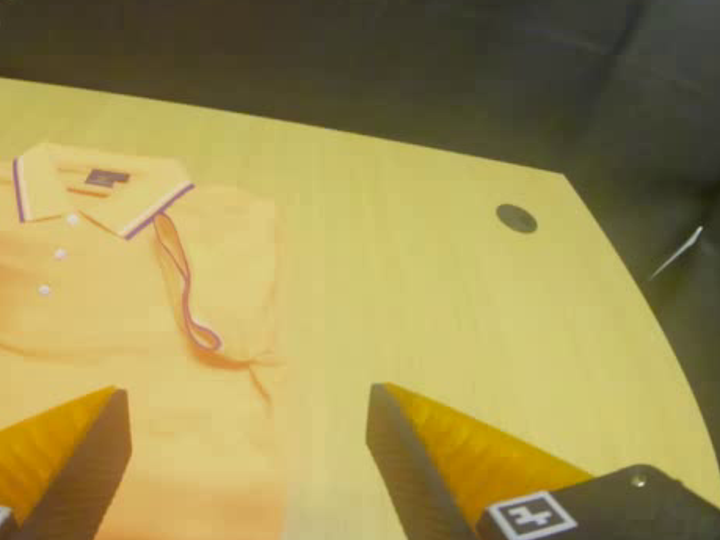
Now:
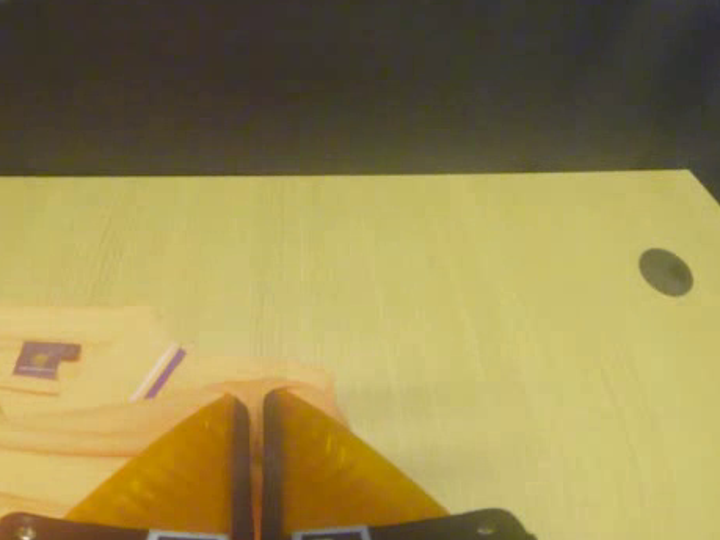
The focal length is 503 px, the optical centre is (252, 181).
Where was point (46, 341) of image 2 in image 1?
[108, 170]
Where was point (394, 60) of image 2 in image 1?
[351, 52]
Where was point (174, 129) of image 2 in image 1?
[206, 73]
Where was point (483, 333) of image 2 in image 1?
[376, 207]
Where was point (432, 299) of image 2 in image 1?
[347, 186]
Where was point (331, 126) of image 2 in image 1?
[305, 88]
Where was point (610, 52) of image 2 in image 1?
[501, 70]
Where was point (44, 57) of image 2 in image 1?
[136, 11]
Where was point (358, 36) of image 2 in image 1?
[332, 34]
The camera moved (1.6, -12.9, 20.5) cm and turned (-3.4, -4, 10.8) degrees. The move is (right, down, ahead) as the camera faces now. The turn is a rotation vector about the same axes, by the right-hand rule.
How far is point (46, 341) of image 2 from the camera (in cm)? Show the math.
Same point in image 1: (108, 170)
Lens distortion: too large to triangulate
Estimated depth ≈ 26.8 cm
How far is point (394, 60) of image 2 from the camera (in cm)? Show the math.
Same point in image 1: (351, 52)
Lens distortion: too large to triangulate
Estimated depth ≈ 34.9 cm
